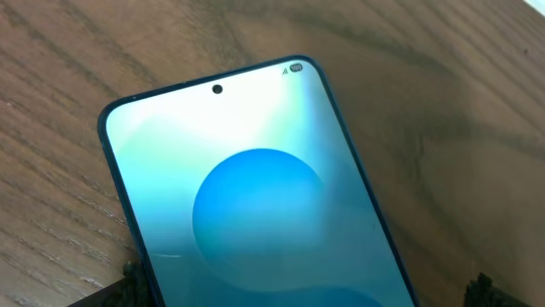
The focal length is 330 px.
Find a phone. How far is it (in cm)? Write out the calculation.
Pixel: (279, 222)
Endpoints: (149, 276), (373, 197)
Apparent size = sqrt((373 - 149)^2 + (276 - 197)^2) = 238 px
Actual size: about 7.8 cm
Distance = focal length * actual size / apparent size = 330 * 7.8 / 238 = 10.8 cm
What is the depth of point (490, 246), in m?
0.135
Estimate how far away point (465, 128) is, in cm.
14.3
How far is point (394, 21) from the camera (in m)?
0.143
